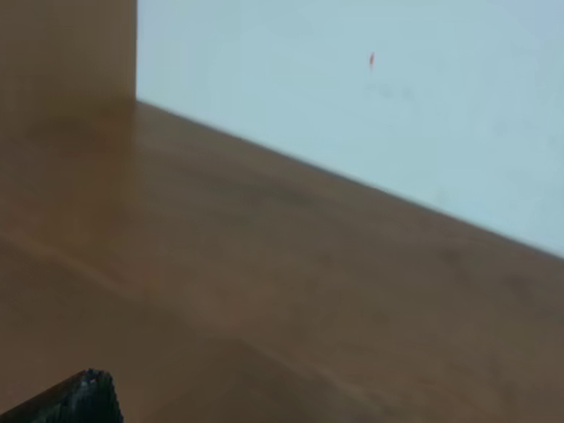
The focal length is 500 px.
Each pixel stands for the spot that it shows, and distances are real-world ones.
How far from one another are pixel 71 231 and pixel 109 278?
8.5 cm

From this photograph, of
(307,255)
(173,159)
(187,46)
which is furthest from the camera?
(187,46)

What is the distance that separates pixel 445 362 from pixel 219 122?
1.636ft

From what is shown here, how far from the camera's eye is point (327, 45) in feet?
2.11

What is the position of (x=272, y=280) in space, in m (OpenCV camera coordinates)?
(-0.008, 0.068, 0.499)

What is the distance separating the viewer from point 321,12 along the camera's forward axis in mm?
631

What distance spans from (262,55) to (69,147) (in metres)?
0.28

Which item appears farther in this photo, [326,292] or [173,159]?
[173,159]

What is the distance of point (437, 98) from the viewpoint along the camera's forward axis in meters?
0.60

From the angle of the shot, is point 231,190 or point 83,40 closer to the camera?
point 231,190

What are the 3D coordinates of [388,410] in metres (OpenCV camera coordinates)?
(0.085, 0.158, 0.383)

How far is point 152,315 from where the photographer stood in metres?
0.44

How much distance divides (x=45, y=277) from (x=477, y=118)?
499 mm

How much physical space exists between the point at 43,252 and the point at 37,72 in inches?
11.40

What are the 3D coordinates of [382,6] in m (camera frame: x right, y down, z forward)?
(0.123, -0.248, 0.593)

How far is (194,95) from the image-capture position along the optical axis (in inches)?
30.48

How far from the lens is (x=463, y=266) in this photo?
0.56 meters

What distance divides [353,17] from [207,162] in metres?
0.27

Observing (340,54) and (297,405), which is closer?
(297,405)

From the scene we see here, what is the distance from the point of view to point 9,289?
1.464 feet

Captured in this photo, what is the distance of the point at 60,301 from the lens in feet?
1.45

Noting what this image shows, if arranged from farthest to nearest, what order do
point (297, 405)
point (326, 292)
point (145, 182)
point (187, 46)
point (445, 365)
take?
1. point (187, 46)
2. point (145, 182)
3. point (326, 292)
4. point (445, 365)
5. point (297, 405)

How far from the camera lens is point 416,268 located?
1.800 feet
